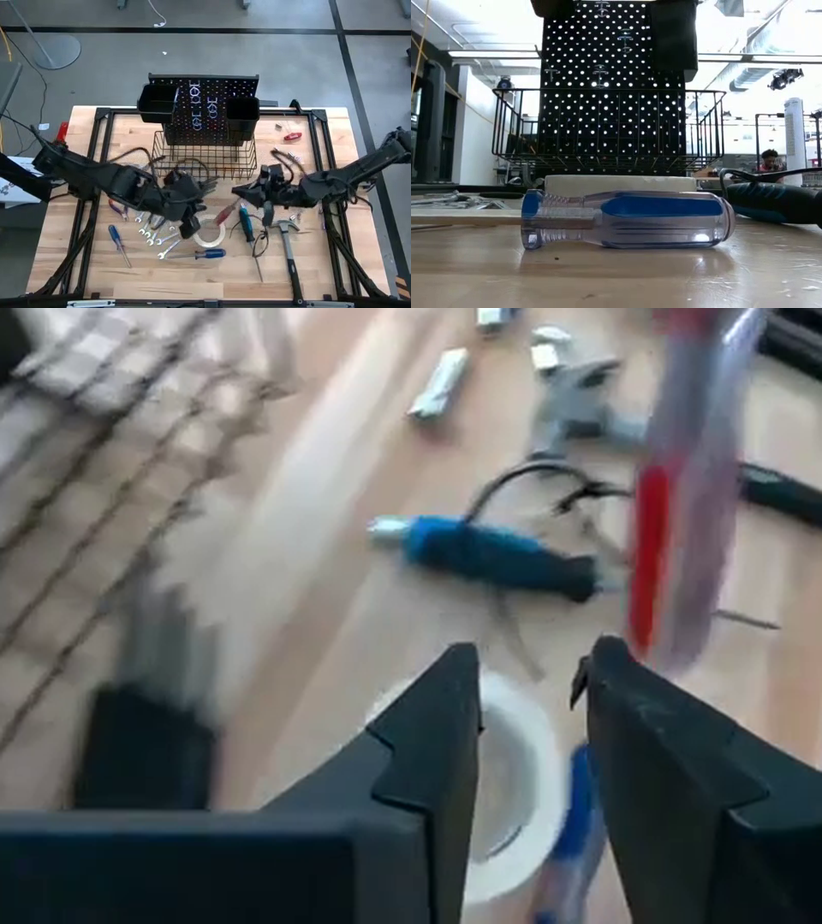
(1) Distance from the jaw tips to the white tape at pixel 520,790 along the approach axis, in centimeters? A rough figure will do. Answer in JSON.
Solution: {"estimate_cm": 21}
